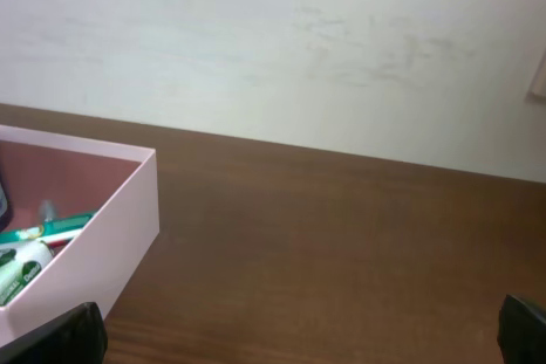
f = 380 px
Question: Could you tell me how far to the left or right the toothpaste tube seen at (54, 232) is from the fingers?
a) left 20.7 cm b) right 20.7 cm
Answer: a

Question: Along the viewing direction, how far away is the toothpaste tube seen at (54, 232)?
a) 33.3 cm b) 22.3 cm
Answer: a

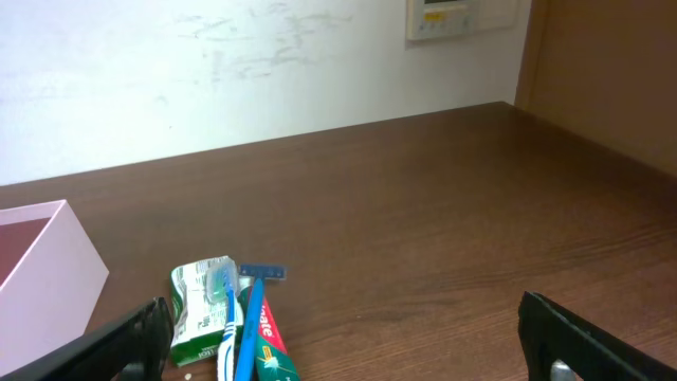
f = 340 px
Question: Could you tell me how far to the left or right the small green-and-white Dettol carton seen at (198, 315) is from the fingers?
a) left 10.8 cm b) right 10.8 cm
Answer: a

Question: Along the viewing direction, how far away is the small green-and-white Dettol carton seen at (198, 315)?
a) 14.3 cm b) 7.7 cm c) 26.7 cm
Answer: c

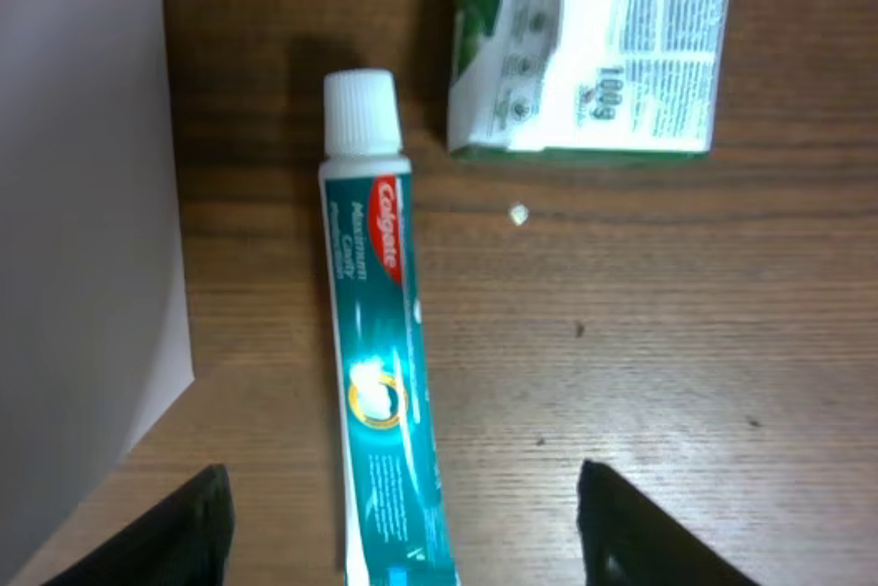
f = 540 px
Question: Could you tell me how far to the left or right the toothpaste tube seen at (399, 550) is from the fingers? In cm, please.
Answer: Right 0.2 cm

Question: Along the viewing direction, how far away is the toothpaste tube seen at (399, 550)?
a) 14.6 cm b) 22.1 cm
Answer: a

